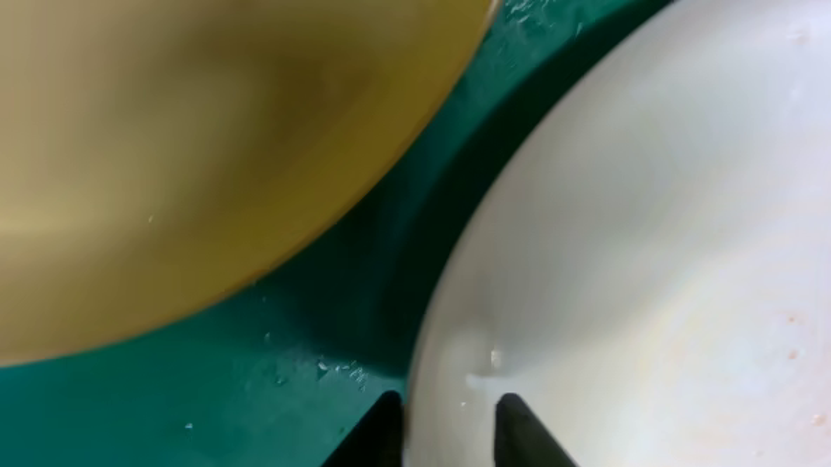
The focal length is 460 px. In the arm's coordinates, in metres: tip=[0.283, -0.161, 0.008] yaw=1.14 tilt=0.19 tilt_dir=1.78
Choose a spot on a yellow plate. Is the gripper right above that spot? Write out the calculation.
Yellow plate: at (211, 118)
Where the gripper would land: (442, 392)
Offset right in the picture ≈ -0.042 m
Offset up in the picture ≈ 0.059 m
Picture right, in the arm's axes = (cos(yaw), sin(yaw)) = (cos(1.14), sin(1.14)) = (0.418, 0.909)
Picture up, in the arm's axes = (-sin(yaw), cos(yaw)) = (-0.909, 0.418)
Move = offset right × picture right + offset up × picture up = -0.042 × (0.418, 0.909) + 0.059 × (-0.909, 0.418) = (-0.071, -0.014) m
Goal = tip + move = (0.283, -0.161) + (-0.071, -0.014) = (0.212, -0.175) m
Length of the move = √((-0.071)² + (-0.014)²) = 0.072 m
Lined up (within 0.02 m)? 0.072 ≥ 0.02, so no
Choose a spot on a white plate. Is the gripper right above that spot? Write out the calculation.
White plate: at (666, 296)
Where the gripper would land: (442, 392)
Offset right in the picture ≈ 0.055 m
Offset up in the picture ≈ 0.017 m
Picture right, in the arm's axes = (cos(yaw), sin(yaw)) = (cos(1.14), sin(1.14)) = (0.418, 0.909)
Picture up, in the arm's axes = (-sin(yaw), cos(yaw)) = (-0.909, 0.418)
Move = offset right × picture right + offset up × picture up = 0.055 × (0.418, 0.909) + 0.017 × (-0.909, 0.418) = (0.008, 0.057) m
Goal = tip + move = (0.283, -0.161) + (0.008, 0.057) = (0.291, -0.104) m
Length of the move = √(0.008² + 0.057²) = 0.058 m
Lined up (within 0.02 m)? 0.058 ≥ 0.02, so no
